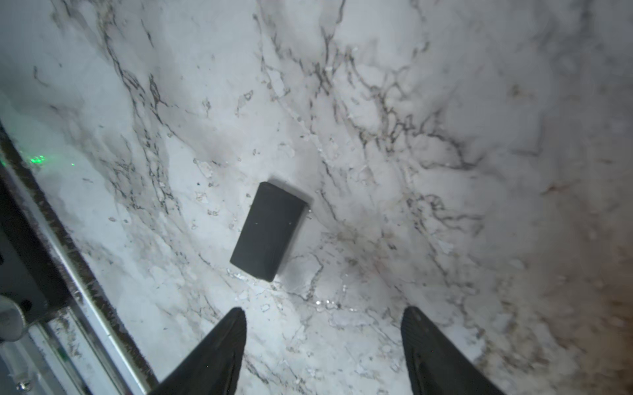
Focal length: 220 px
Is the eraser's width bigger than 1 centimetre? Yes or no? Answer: yes
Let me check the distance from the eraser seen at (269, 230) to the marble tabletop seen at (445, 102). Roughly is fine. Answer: 10 centimetres
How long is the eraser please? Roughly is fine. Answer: 5 centimetres
